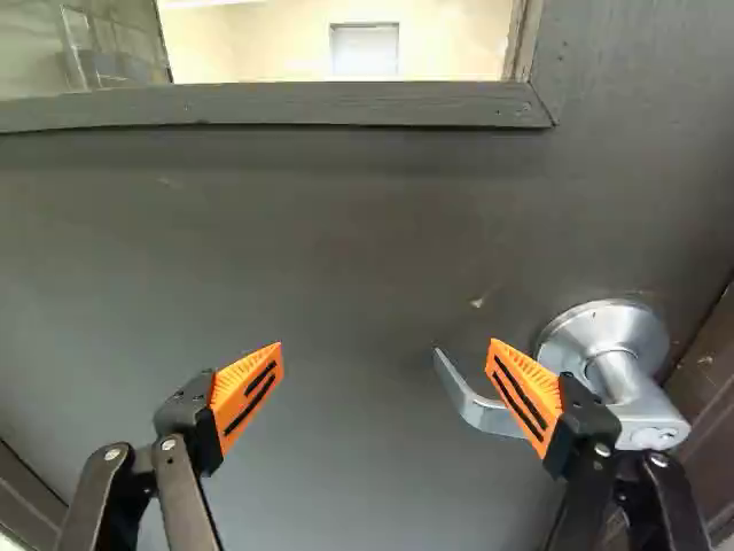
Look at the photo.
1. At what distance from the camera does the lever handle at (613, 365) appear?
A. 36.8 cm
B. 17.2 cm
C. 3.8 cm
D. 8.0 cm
B. 17.2 cm
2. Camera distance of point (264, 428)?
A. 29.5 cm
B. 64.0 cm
A. 29.5 cm
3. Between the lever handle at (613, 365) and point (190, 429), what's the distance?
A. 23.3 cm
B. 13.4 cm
A. 23.3 cm
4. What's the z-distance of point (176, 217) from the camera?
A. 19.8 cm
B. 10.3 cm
A. 19.8 cm
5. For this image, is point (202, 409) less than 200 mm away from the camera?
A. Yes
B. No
A. Yes
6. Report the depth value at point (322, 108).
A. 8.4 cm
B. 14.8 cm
B. 14.8 cm
